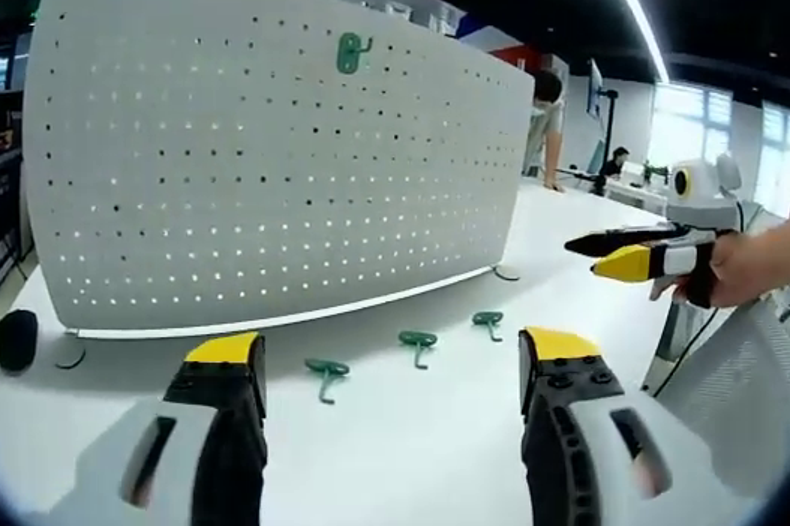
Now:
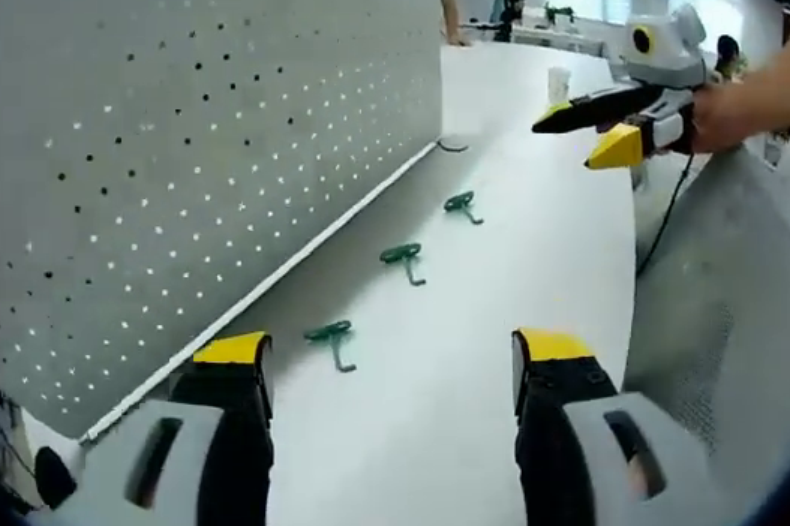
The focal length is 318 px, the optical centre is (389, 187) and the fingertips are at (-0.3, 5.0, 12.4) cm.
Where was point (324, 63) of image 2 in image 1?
[412, 165]
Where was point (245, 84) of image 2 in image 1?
[344, 158]
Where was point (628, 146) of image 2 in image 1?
[635, 261]
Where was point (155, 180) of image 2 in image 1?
[229, 194]
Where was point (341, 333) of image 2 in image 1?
[337, 375]
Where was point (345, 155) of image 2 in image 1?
[405, 246]
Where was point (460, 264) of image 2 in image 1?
[467, 365]
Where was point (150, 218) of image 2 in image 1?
[212, 218]
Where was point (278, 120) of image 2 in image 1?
[360, 195]
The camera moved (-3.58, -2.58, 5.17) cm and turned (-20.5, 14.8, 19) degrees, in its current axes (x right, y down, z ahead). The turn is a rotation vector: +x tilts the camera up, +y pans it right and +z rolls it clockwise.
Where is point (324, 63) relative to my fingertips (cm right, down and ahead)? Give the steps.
Same point in image 1: (412, 165)
Lens distortion: too large to triangulate
Estimated depth ≈ 30.2 cm
Right of the camera ≈ -6.6 cm
Down from the camera ≈ -12.6 cm
From the fingertips = (right, down, depth) − fingertips = (-6.6, -12.6, 30.2) − (-0.3, 5.0, 12.4) = (-6.3, -17.6, 17.8) cm
Between the fingers? no
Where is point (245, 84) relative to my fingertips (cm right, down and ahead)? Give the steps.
Same point in image 1: (344, 158)
Lens distortion: too large to triangulate
Estimated depth ≈ 23.5 cm
Right of the camera ≈ -12.0 cm
Down from the camera ≈ -8.6 cm
From the fingertips = (right, down, depth) − fingertips = (-12.0, -8.6, 23.5) − (-0.3, 5.0, 12.4) = (-11.7, -13.6, 11.1) cm
Between the fingers? no
